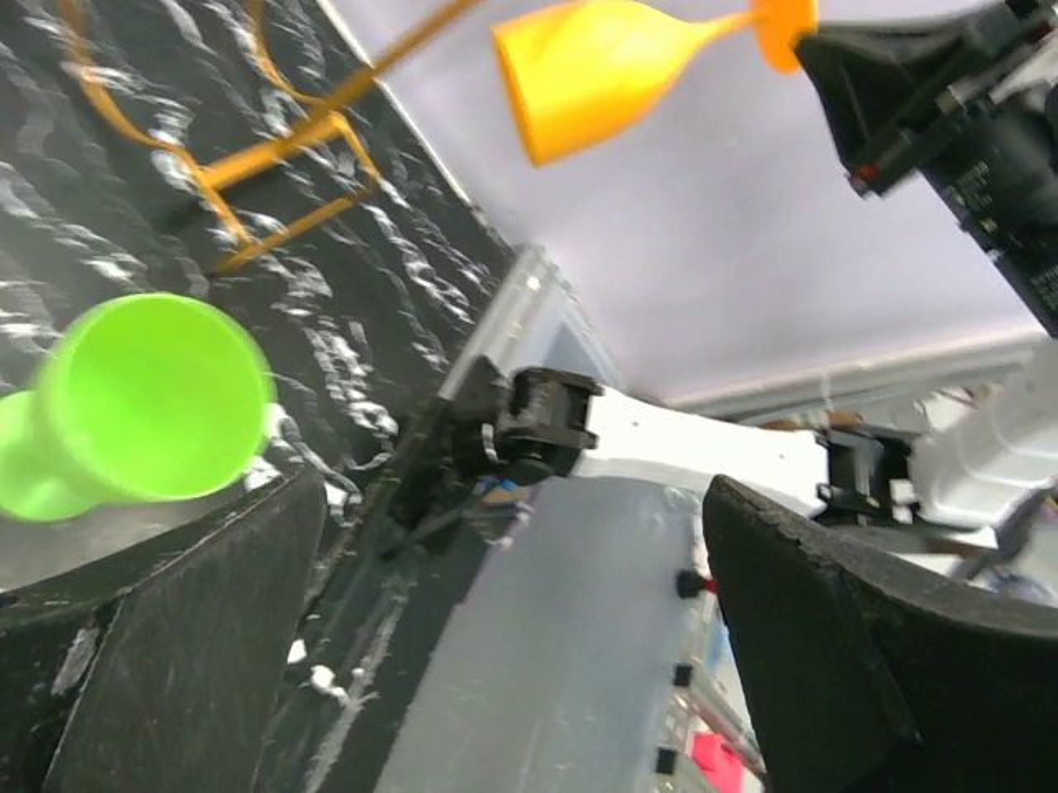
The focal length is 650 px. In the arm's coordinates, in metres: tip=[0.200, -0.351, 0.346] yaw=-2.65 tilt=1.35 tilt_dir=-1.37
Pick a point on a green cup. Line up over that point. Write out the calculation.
Green cup: pixel (144, 408)
Going straight down, the gripper lands at: (40, 562)
Offset right in the image ~ 0.002 m
Offset up in the image ~ 0.068 m
Image right, in the arm's axes = (cos(yaw), sin(yaw)) = (cos(-2.65), sin(-2.65)) = (-0.882, -0.472)
Image up, in the arm's axes = (-sin(yaw), cos(yaw)) = (0.472, -0.882)
Move = offset right * image right + offset up * image up = 0.002 * (-0.882, -0.472) + 0.068 * (0.472, -0.882) = (0.030, -0.061) m
Goal = tip + move = (0.200, -0.351) + (0.030, -0.061) = (0.230, -0.412) m
Distance to move = sqrt(0.030**2 + (-0.061)**2) = 0.068 m
Lined up before moving (within 0.02 m)? 0.068 >= 0.02, so no
